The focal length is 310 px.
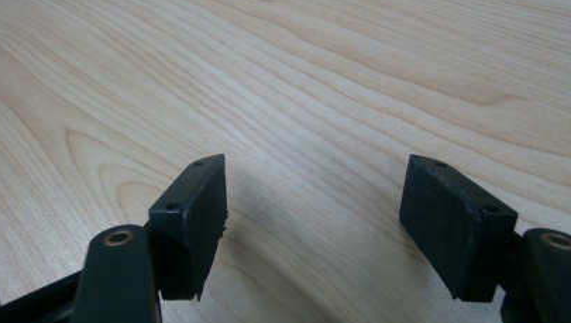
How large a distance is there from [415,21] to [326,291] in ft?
0.462

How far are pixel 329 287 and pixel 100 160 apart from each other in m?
0.110

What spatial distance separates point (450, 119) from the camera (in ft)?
0.413

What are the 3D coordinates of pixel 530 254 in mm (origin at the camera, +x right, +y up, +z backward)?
(46, -17, -57)

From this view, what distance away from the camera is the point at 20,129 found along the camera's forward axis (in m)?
0.149

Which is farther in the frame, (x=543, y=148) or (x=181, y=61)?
(x=181, y=61)

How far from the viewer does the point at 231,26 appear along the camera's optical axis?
0.173m

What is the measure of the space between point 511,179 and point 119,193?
0.150 metres

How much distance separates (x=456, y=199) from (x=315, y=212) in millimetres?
52

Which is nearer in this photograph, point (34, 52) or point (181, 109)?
point (181, 109)

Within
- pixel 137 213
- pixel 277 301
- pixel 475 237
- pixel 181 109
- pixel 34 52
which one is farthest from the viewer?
pixel 34 52

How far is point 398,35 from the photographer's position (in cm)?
15.5

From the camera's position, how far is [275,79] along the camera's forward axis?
0.148 m

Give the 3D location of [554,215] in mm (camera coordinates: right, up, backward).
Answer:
(90, -18, -102)

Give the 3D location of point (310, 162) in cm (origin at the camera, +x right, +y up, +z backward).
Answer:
(1.0, -0.1, -12.2)

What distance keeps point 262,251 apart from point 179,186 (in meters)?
0.043

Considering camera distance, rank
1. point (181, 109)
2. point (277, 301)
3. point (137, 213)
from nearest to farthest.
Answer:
point (277, 301)
point (137, 213)
point (181, 109)

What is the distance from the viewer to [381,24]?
6.33 inches

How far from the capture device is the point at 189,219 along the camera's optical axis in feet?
0.220

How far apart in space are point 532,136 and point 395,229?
2.66 inches

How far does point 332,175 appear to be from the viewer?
11.8cm

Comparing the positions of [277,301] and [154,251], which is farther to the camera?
[277,301]

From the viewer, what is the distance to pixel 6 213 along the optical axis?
0.409 ft
